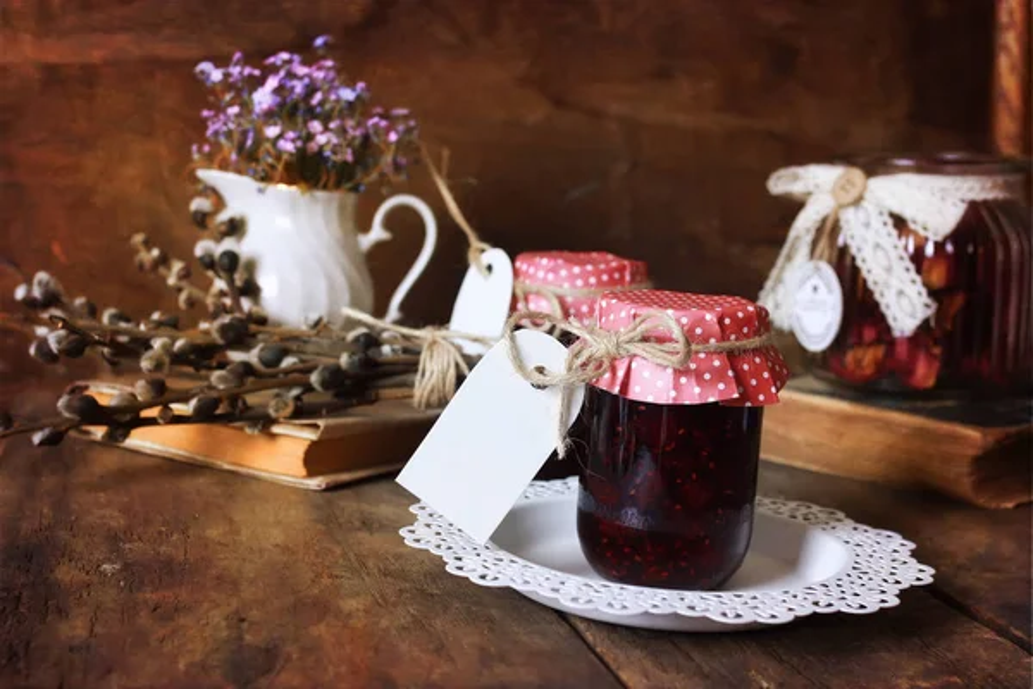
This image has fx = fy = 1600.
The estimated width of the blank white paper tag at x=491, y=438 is 42 mm.
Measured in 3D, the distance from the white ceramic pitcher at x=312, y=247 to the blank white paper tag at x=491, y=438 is 262 mm.
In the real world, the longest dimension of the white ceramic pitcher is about 125 mm.
